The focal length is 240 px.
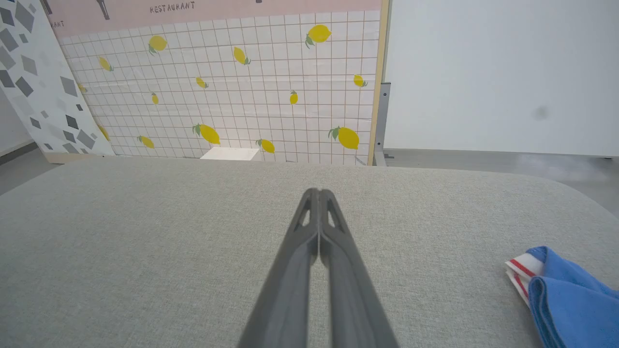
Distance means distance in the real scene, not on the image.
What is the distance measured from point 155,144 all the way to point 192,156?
0.189 meters

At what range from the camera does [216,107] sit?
3.146 ft

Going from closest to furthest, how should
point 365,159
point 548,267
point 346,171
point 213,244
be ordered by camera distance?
point 548,267
point 213,244
point 346,171
point 365,159

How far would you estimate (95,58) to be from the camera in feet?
3.057

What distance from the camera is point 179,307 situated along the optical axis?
0.721ft

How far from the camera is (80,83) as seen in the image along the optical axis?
39.72 inches

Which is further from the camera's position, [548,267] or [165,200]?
[165,200]

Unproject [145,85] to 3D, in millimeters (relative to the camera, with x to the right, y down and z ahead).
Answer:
(-674, -361, 960)

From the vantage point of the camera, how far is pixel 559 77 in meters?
0.843

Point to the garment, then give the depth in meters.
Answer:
(566, 295), 0.176 meters

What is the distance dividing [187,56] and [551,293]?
1078mm

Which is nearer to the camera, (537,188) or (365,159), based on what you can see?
(537,188)

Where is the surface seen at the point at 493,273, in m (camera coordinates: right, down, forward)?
(0.182, 0.100, 0.233)

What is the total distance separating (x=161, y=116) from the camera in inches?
40.53

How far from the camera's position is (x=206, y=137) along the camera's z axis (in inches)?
41.21

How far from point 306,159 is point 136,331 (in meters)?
0.842

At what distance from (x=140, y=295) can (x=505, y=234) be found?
1.322 feet

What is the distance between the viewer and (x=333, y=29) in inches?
29.38
